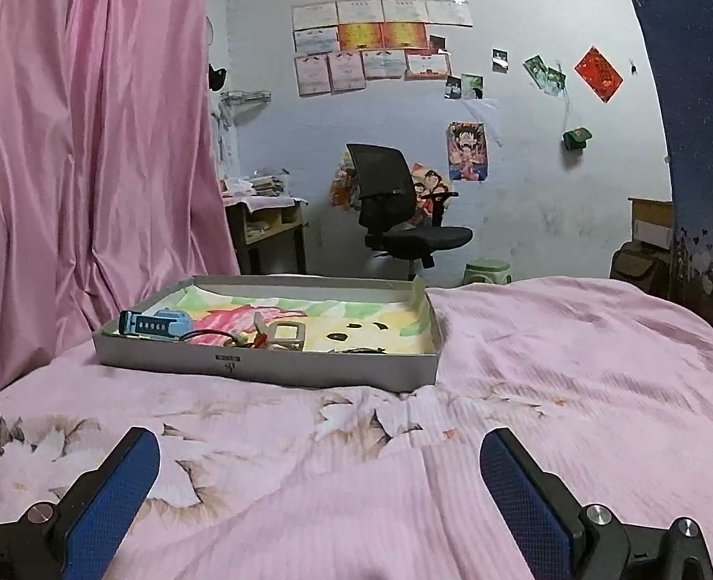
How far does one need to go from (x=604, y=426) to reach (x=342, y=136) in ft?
7.295

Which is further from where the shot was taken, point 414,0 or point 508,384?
point 414,0

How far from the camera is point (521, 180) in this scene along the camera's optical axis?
218.2 cm

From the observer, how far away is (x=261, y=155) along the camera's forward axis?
2223 millimetres

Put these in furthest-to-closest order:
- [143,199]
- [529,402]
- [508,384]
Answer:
[143,199] > [508,384] > [529,402]

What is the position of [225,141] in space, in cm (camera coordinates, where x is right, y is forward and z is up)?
(-73.8, 201.5, 87.7)

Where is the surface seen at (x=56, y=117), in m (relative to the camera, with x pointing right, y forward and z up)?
(-0.591, 0.540, 0.374)

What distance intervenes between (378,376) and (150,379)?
20.2cm

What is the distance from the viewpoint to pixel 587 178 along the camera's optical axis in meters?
2.138

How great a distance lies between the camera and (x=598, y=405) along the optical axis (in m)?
0.265

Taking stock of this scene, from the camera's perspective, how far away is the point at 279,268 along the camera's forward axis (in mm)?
2335

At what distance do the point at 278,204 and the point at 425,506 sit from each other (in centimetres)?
149.6

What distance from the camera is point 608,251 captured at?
7.299ft

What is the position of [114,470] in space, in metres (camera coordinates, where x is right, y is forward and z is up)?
(-0.060, 0.073, -0.044)

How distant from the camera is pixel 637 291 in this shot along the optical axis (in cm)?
59.1

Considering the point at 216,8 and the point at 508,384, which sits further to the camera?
the point at 216,8

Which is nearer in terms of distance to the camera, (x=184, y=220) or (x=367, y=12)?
(x=184, y=220)

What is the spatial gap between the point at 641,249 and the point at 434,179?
4.184ft

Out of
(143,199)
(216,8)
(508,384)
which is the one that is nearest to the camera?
(508,384)

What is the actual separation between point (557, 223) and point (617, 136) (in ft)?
2.801

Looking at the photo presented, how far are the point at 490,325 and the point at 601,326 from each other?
0.526 ft

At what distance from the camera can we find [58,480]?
0.457 ft

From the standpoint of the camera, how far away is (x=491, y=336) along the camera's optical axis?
0.423 metres
